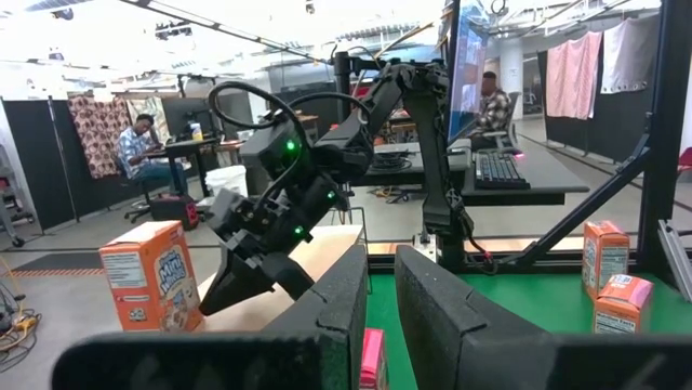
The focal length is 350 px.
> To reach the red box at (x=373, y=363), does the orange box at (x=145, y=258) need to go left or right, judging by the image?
Right.
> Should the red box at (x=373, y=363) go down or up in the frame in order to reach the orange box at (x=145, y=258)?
Up.
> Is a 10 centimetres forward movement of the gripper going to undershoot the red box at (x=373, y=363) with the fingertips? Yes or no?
Yes.
